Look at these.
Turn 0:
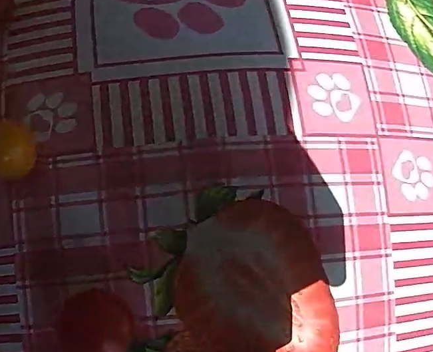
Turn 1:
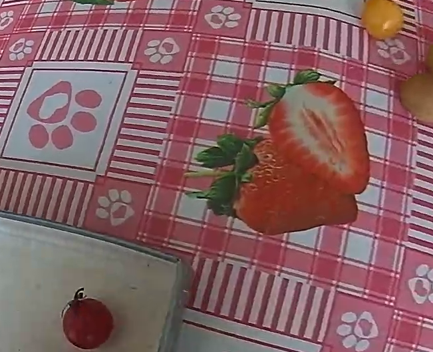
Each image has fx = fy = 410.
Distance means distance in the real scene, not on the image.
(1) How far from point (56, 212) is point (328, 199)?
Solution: approx 13.5 cm
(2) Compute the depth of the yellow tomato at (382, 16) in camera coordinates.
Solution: Approximately 19.5 cm.
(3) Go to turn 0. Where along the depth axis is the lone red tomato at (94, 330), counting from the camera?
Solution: Maybe 10.1 cm.
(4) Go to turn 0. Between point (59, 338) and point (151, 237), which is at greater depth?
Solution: Point (151, 237) is more distant.
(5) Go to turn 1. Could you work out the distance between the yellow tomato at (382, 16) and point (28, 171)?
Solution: Looks like 21.0 cm.
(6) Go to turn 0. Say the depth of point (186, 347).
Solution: That's 11.6 cm.
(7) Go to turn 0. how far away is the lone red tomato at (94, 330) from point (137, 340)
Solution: Around 1.8 cm, point to point.
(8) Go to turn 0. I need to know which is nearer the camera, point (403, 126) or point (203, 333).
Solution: Closer: point (203, 333)
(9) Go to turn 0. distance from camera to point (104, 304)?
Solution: Depth: 10.5 cm.
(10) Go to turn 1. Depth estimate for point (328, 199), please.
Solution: I'd estimate 18.6 cm.
